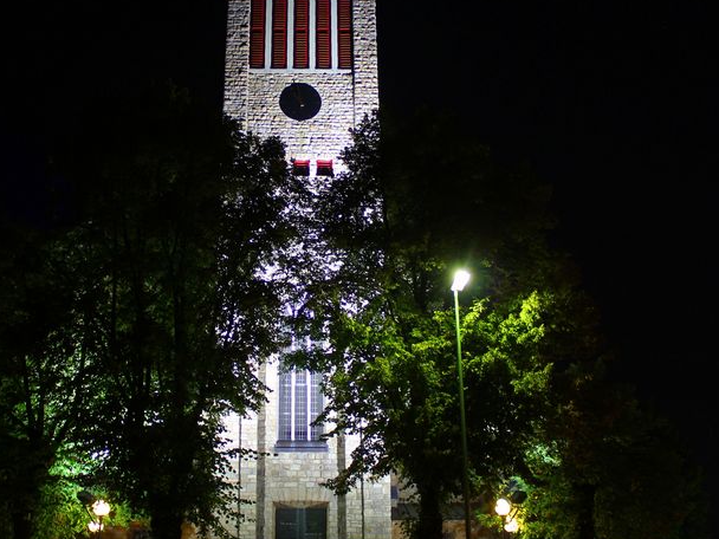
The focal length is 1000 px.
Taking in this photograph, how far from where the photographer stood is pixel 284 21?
3856 cm

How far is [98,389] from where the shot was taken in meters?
23.4

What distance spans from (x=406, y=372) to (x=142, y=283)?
6.79m

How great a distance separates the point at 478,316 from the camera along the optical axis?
896 inches

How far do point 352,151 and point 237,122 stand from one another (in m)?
3.12

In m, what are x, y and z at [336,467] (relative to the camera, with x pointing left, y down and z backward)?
(0.77, 6.58, -33.43)

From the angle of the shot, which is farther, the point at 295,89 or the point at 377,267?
the point at 295,89

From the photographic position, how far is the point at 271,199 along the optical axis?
24519 millimetres

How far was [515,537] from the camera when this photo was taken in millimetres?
32104

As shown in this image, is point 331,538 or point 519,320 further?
point 331,538

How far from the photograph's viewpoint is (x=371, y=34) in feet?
126

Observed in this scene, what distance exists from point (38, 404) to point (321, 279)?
7.49m

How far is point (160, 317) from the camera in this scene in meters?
24.4

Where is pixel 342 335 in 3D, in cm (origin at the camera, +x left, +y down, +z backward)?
(40, 150, -2294)

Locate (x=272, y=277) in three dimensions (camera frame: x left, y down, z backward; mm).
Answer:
(2157, 191, -24688)

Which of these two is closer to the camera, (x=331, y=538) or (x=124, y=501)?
(x=124, y=501)

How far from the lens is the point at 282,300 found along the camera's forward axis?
24190mm

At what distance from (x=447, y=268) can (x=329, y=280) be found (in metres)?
2.86

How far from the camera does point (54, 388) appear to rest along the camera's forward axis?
2337cm

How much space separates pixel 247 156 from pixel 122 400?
6655 millimetres

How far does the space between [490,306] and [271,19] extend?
1873 cm
